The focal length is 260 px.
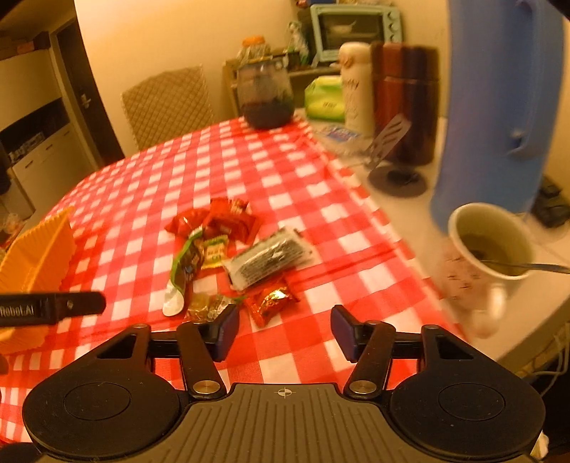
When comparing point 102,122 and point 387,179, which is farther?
point 102,122

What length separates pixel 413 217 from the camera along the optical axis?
0.983ft

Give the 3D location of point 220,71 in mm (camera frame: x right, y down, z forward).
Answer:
(-343, -940, 1181)

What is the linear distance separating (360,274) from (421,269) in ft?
0.210

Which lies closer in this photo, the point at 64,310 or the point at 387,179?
the point at 64,310

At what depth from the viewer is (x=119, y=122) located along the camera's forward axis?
1.227 m

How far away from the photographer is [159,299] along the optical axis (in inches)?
10.62

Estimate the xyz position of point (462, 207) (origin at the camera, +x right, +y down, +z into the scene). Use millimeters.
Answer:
(158, -34, 195)

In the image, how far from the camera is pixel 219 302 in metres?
0.240

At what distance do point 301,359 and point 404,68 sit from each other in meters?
0.385

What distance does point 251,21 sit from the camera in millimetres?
1022

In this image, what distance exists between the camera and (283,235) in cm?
27.8

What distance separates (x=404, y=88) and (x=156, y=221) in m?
0.424

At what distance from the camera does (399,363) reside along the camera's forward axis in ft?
0.590

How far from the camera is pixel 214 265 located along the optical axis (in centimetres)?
28.3

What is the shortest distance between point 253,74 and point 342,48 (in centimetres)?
21.2

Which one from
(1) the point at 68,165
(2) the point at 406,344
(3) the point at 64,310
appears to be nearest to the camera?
(2) the point at 406,344

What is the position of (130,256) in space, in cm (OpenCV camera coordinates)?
(-21.6, 1.5, 33.1)

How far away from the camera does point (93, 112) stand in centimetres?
231.5

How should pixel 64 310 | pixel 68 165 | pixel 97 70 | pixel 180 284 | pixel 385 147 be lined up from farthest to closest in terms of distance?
1. pixel 68 165
2. pixel 97 70
3. pixel 385 147
4. pixel 180 284
5. pixel 64 310

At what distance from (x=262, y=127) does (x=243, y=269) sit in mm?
432

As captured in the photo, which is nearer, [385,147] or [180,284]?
[180,284]

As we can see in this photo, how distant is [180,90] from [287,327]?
125.3 centimetres
